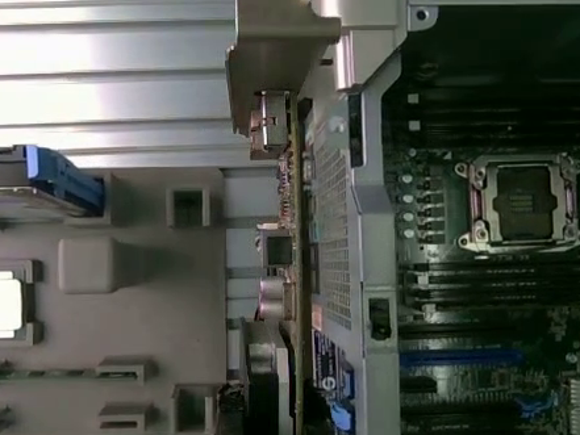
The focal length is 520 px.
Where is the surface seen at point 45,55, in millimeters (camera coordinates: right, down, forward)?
(-195, -129, 405)

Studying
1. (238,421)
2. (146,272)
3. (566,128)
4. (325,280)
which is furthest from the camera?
(566,128)

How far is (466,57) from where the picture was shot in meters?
0.353

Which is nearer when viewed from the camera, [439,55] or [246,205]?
[439,55]

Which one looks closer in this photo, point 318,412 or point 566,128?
point 318,412

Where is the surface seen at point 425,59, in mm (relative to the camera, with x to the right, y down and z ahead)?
(89, -104, 358)

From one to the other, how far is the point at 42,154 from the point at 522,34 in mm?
271

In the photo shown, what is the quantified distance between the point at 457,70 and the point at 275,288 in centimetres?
29.2

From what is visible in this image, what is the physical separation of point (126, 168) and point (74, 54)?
0.334ft

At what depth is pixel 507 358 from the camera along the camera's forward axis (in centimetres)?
40.5

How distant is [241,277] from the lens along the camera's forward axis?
0.408 m

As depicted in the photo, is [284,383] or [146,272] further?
[146,272]

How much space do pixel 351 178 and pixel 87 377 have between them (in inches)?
9.60

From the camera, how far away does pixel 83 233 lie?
389mm

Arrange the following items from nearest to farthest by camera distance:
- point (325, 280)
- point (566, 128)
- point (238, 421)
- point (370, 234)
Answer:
point (238, 421) → point (370, 234) → point (325, 280) → point (566, 128)

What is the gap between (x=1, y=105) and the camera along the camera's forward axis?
39.8 centimetres

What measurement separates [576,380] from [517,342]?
53 mm

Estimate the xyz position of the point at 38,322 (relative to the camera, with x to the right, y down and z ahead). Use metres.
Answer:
(-0.193, 0.081, 0.378)

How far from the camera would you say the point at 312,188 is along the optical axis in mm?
385

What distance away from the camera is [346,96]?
0.270 m

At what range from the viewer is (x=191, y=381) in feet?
1.285

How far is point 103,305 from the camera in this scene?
0.389m

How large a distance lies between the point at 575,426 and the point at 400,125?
267 millimetres
